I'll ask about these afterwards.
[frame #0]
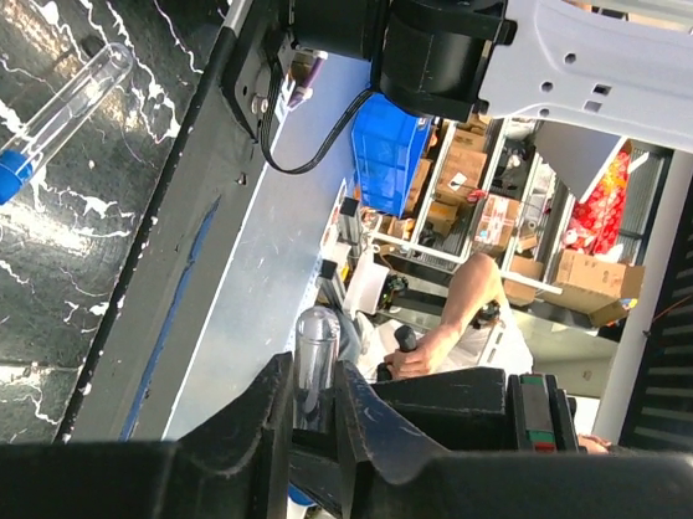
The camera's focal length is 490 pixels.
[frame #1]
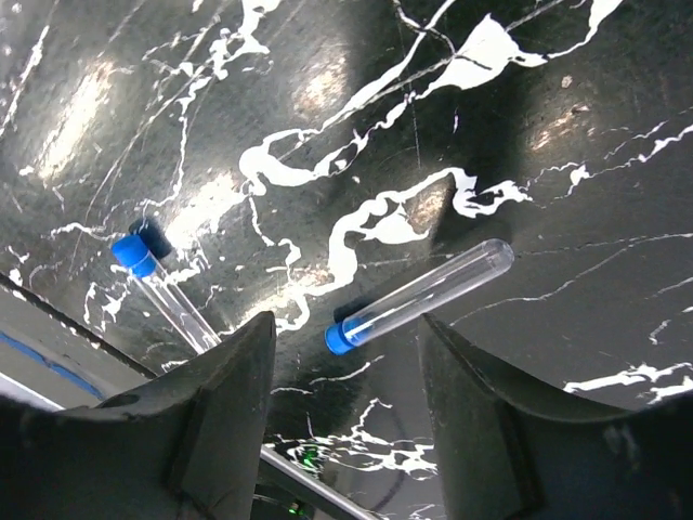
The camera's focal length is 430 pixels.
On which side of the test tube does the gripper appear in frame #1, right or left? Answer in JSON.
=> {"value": "left"}
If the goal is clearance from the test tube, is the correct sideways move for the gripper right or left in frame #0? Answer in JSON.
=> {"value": "right"}
